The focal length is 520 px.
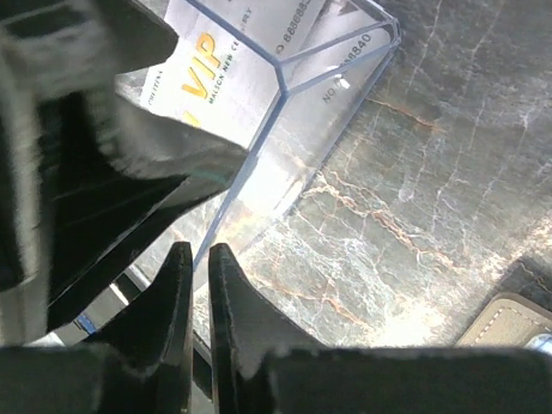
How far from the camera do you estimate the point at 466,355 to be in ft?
0.12

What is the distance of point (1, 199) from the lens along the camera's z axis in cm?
7.2

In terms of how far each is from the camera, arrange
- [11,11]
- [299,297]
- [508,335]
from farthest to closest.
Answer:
1. [299,297]
2. [508,335]
3. [11,11]

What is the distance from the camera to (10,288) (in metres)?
0.08

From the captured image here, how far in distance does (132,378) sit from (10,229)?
1.86 inches

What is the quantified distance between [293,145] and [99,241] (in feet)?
0.30

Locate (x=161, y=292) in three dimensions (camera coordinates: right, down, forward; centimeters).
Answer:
(-2.3, 1.7, 10.2)

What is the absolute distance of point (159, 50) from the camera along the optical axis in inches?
6.69

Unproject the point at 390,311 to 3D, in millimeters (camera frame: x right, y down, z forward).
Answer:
(41, 38, 195)

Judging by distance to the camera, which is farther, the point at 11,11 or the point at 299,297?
the point at 299,297

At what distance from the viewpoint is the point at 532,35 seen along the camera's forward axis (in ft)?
0.44

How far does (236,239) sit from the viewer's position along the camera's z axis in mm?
228

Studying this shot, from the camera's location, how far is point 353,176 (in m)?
0.18

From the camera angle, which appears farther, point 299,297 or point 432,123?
point 299,297

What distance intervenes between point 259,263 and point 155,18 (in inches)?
4.43

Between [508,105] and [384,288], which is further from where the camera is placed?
[384,288]

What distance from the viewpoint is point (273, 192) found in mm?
204

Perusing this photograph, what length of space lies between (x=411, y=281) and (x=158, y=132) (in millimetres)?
115

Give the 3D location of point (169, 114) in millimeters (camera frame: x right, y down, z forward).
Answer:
(-46, -40, 218)

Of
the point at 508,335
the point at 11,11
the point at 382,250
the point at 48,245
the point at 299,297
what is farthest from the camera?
the point at 299,297

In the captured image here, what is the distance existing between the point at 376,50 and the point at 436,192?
4.7cm

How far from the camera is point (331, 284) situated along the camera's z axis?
0.21 meters

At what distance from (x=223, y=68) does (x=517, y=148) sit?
0.333ft
